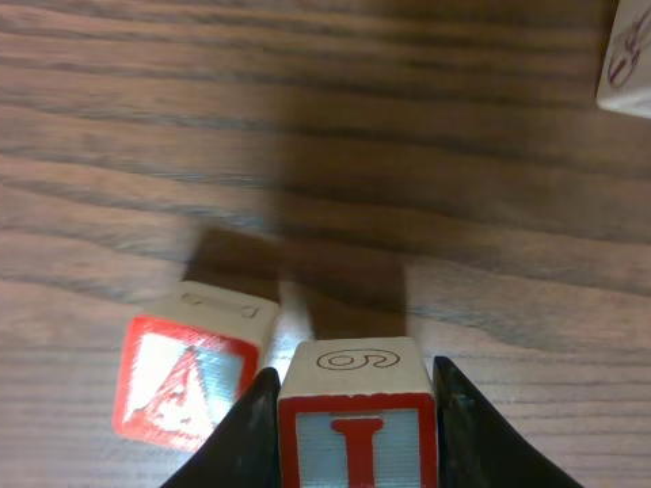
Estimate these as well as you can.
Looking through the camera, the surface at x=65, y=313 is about 12.9 cm away.
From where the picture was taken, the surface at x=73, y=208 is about 12.5 cm away.
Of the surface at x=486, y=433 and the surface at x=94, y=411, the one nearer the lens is the surface at x=486, y=433.
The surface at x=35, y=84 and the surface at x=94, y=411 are 9.4 cm apart.
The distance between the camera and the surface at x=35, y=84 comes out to 12.0 cm.
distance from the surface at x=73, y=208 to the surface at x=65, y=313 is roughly 3.1 cm
